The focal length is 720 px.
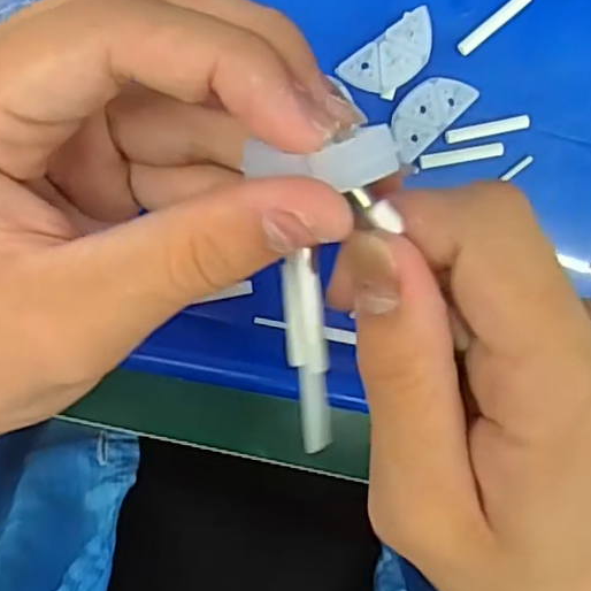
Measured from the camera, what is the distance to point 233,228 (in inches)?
5.35

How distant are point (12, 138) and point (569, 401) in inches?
4.73

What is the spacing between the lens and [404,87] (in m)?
0.279

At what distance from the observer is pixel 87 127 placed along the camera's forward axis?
170 mm

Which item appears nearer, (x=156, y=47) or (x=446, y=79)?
(x=156, y=47)

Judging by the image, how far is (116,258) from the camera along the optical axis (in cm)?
14.1

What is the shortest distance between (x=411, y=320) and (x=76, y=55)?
0.082 metres

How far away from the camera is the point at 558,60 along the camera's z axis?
0.929 ft

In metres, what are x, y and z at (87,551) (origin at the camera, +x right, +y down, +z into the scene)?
(-0.064, 0.079, 0.225)

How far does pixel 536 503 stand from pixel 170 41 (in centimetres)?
11.5

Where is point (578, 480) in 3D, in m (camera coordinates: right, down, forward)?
(0.056, 0.036, 0.142)

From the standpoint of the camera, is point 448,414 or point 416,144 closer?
point 448,414

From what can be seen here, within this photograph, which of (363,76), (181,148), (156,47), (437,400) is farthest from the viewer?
(363,76)

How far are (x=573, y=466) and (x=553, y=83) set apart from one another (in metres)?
0.192

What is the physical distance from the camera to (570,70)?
284 millimetres

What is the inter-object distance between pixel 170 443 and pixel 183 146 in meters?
0.180

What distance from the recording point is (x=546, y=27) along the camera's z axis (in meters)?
0.280

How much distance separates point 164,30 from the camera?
131 millimetres

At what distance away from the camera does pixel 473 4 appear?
27.8cm

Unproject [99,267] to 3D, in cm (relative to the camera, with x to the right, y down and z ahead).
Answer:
(-3.8, -0.6, 14.1)

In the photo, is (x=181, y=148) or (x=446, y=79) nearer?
(x=181, y=148)

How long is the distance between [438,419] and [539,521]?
0.029 m

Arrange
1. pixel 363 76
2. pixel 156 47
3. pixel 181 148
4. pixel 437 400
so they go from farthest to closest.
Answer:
pixel 363 76
pixel 181 148
pixel 437 400
pixel 156 47
